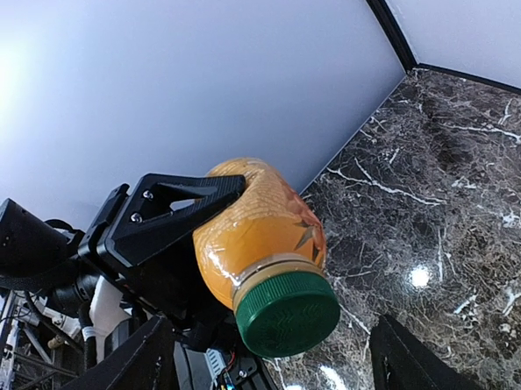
If the image is read out row by row starting from the top, is the green cap at column 289, row 313 reached before the orange bottle at column 260, row 251? No
If pixels are streamed from the bottom row upward, does the orange bottle at column 260, row 251 arrive after the green cap at column 289, row 313? Yes
